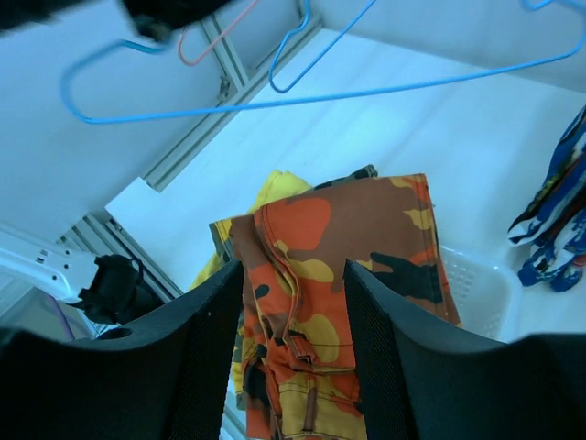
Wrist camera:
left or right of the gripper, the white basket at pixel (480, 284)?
Right

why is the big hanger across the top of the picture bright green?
it isn't green, the big hanger across the top is blue.

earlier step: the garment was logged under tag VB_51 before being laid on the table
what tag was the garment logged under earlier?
the garment was logged under tag VB_51.

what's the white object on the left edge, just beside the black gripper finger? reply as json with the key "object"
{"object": "robot arm"}

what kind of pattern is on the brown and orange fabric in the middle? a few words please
camouflage-style patches

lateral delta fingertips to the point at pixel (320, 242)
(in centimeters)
Right by 2.8 centimeters

